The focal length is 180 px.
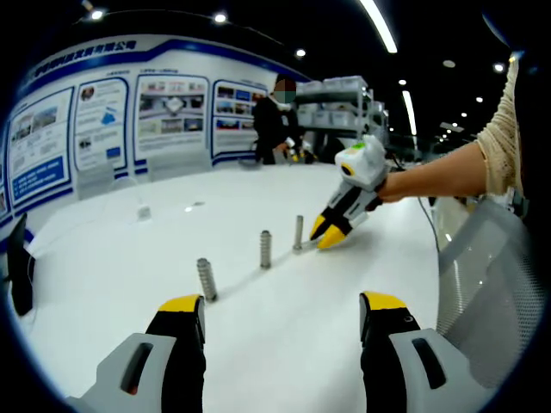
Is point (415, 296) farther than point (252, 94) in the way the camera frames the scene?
No

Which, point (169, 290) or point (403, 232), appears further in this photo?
point (403, 232)

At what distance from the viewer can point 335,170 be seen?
132.0 centimetres

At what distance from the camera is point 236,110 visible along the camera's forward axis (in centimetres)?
222.5

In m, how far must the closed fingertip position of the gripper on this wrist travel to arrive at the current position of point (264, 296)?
0.101

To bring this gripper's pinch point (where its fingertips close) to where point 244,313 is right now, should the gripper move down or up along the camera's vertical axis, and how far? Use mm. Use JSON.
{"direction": "down", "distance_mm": 54}

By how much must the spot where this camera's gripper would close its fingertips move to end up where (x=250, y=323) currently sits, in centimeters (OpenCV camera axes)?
(-3.2, 5.9, 4.9)

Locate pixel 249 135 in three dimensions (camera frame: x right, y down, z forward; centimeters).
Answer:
(-43.0, -111.0, 251.1)

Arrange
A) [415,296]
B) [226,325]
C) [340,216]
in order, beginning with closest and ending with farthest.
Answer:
[226,325] < [415,296] < [340,216]

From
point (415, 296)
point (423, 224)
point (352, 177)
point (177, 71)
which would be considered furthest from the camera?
point (177, 71)

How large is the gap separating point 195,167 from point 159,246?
908 millimetres

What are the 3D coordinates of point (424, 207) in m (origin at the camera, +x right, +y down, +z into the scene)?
(0.584, -0.013, 0.559)

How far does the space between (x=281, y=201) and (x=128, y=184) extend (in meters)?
1.911

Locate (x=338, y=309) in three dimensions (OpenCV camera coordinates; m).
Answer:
(0.070, 0.114, 0.182)

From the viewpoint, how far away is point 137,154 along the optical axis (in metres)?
1.478

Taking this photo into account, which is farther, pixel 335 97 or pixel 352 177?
pixel 335 97

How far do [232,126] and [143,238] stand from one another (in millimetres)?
2348

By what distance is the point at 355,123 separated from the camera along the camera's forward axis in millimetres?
2363

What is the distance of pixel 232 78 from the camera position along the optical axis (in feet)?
6.525

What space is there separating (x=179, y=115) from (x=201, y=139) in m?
0.439

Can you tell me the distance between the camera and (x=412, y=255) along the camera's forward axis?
0.274m

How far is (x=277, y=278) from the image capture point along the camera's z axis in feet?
0.774

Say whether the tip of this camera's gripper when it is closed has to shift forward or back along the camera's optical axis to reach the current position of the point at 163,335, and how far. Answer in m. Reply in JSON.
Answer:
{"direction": "back", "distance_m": 0.058}

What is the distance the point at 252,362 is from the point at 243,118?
2702 millimetres

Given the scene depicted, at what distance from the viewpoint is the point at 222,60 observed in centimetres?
177.0

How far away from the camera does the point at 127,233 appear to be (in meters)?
0.306

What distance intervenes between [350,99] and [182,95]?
2351mm
